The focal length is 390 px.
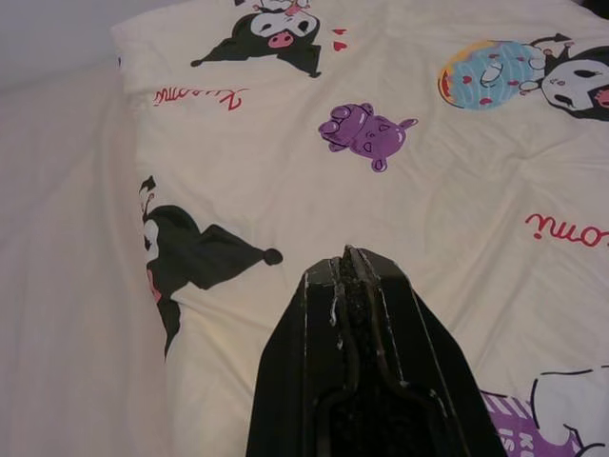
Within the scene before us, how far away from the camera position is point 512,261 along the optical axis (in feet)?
1.016

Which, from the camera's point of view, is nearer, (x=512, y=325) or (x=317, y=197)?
(x=512, y=325)

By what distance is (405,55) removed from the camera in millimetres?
486

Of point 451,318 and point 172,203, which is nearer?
point 451,318

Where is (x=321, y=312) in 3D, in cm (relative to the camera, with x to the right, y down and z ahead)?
(0.2, 1.6, 7.4)

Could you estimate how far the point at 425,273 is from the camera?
0.314 m

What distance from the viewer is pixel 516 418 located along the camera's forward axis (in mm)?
248

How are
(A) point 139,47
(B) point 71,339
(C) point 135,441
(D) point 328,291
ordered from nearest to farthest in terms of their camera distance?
(D) point 328,291, (C) point 135,441, (B) point 71,339, (A) point 139,47

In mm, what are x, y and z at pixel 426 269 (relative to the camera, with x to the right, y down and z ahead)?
(94, 32, 316)

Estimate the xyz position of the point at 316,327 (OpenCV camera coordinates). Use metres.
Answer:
(0.001, 0.018, 0.072)

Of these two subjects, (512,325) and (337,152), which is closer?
(512,325)

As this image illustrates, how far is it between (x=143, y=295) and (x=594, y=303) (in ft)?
1.288

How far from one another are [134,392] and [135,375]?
0.59 inches

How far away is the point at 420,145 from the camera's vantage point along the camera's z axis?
0.399 metres

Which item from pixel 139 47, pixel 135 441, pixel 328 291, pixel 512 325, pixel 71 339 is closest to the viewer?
pixel 328 291

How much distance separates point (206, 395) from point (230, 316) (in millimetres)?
62

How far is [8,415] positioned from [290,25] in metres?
0.561

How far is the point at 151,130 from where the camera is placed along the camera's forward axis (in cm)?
47.4

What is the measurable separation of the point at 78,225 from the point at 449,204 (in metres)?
0.428

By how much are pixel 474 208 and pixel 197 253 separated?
251 mm

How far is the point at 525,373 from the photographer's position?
0.261 m

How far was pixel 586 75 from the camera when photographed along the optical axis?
414 millimetres

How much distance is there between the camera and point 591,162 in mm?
356
